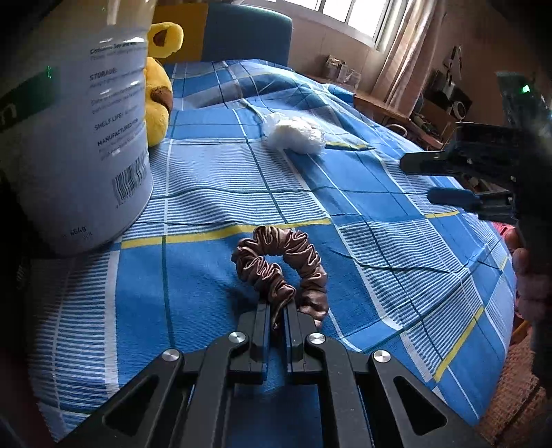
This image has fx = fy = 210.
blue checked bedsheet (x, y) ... column 206, row 179
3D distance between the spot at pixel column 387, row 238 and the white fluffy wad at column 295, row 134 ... 149 millimetres.
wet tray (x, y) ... Not found.
